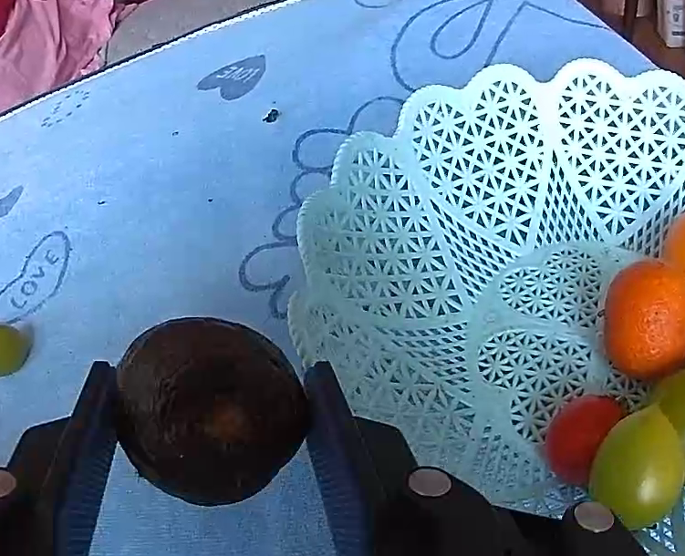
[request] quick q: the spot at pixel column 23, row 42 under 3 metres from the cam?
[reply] Yep
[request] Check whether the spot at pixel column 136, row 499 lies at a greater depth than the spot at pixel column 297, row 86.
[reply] Nope
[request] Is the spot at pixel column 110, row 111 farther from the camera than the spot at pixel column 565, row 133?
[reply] Yep
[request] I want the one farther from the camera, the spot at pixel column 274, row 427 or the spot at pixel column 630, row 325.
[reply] The spot at pixel column 630, row 325
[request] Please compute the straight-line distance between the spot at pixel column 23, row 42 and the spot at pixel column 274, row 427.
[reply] 1.779 metres
